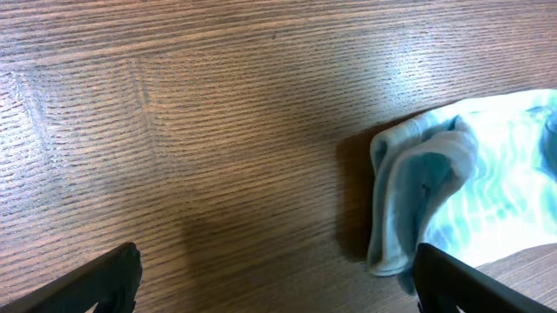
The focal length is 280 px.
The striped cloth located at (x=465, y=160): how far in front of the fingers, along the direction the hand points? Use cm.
3.8 cm
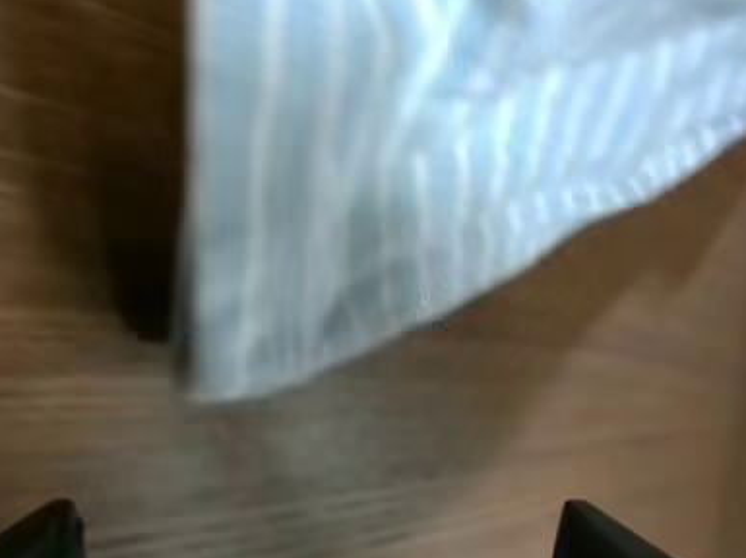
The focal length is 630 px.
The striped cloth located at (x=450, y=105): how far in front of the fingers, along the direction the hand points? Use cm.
7.0 cm
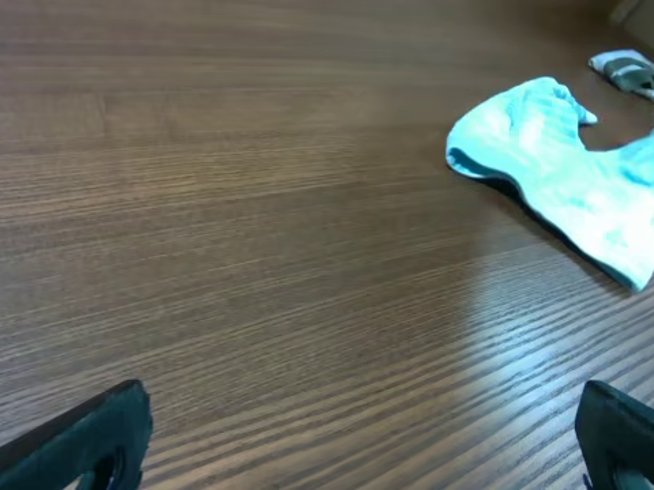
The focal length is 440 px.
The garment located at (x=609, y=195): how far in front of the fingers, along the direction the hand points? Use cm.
30.0 cm
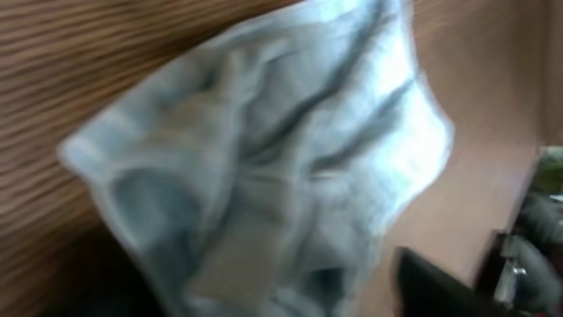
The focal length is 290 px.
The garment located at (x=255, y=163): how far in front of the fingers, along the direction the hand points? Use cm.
2.8 cm
